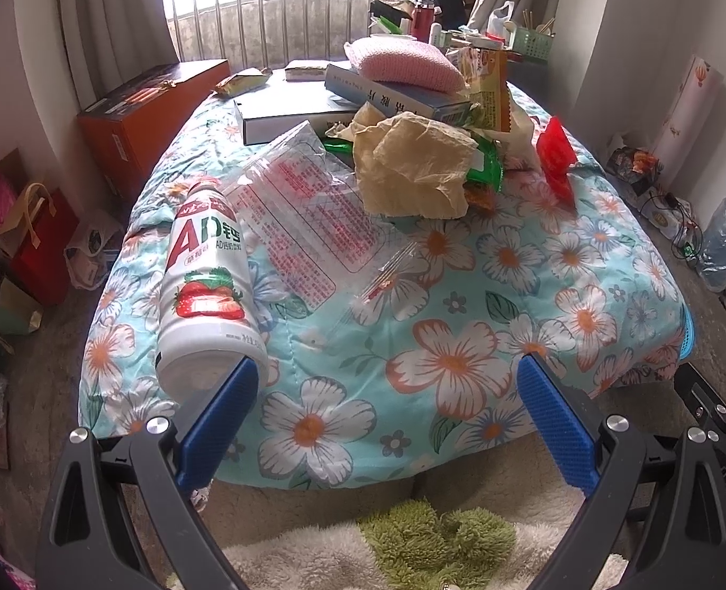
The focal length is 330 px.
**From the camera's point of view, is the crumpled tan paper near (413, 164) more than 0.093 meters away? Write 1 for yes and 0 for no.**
1

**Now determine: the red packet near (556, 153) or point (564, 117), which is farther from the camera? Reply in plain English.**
Ranking the red packet near (556, 153) and point (564, 117) by depth, the farther comes out as point (564, 117).

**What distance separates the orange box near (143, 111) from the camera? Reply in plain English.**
The orange box near (143, 111) sits 0.658 meters from the camera.

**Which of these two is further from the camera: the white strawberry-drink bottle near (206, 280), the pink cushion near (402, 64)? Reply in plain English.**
Depth comparison of the white strawberry-drink bottle near (206, 280) and the pink cushion near (402, 64): the farther is the pink cushion.

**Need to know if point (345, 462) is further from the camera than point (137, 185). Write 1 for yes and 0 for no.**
0

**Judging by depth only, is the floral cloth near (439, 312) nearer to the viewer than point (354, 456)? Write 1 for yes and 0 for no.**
0

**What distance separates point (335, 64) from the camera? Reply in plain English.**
The camera is separated from point (335, 64) by 0.261 meters.

